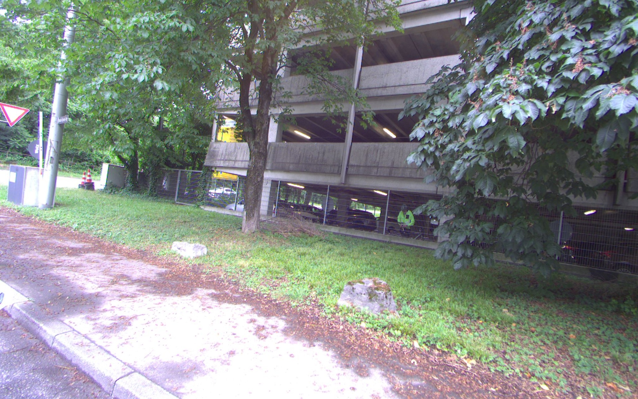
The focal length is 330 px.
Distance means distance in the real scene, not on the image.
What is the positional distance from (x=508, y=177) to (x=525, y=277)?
3331 mm

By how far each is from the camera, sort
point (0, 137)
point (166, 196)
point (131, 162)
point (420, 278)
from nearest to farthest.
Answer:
1. point (420, 278)
2. point (131, 162)
3. point (166, 196)
4. point (0, 137)

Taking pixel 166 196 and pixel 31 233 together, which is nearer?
pixel 31 233

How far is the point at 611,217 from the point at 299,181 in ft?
44.5

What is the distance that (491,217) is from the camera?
4.91m

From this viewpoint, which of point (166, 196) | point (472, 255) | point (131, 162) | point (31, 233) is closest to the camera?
point (472, 255)

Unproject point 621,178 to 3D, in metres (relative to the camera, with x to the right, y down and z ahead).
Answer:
(7.59, -0.72, 8.26)

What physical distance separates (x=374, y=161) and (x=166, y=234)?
7.31 metres

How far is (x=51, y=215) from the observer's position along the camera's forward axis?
30.2 ft

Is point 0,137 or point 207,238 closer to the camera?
point 207,238

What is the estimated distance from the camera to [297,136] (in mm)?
19700

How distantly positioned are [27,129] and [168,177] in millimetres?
23382

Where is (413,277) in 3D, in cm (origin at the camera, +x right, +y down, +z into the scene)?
(168, 119, 592)

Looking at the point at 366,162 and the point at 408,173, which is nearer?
the point at 408,173

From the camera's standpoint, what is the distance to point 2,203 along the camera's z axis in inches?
414

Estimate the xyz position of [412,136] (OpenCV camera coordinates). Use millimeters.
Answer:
(1227, -932, 4392)

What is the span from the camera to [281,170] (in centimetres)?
1420

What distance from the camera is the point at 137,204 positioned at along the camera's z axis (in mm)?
14221

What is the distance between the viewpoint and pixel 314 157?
13.4 metres

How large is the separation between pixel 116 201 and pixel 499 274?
14950mm

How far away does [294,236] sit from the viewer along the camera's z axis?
353 inches

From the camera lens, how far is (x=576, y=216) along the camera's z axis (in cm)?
412

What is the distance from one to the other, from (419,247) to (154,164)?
51.1ft
